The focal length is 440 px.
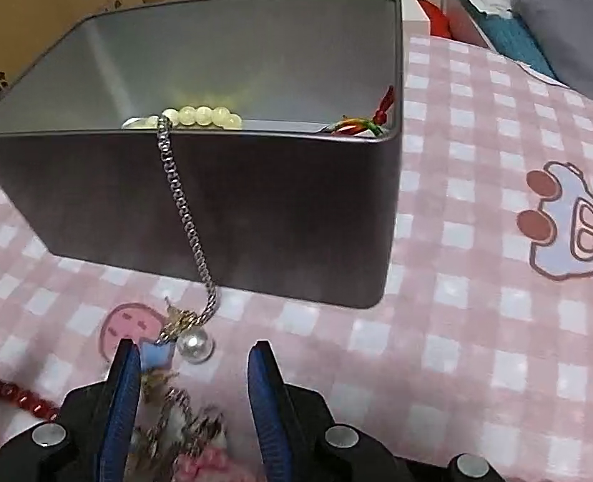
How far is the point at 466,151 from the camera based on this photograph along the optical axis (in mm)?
185

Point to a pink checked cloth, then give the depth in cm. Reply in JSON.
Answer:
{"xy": [513, 350], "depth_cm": 12.7}

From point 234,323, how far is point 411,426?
2.57 inches

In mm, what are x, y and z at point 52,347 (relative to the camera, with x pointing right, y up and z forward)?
(-86, -39, 138)

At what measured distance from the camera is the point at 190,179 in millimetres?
110

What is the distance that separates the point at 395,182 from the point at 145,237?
0.265 feet

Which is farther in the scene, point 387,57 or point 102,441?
point 387,57

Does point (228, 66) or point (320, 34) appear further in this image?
point (228, 66)

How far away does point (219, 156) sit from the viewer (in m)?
0.102

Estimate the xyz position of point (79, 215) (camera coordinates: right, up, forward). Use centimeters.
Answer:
(-7.3, 0.9, 13.7)

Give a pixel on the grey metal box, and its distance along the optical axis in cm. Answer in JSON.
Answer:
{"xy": [120, 206], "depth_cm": 12.7}

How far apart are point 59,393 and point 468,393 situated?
5.14 inches

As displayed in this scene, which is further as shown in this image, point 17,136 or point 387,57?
point 387,57

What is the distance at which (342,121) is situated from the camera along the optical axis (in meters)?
0.191

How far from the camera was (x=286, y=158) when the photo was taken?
0.325 ft

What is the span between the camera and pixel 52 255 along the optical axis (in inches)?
6.58

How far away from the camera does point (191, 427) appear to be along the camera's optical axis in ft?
0.388

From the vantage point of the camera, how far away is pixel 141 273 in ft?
0.519

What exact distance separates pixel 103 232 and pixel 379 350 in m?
0.100
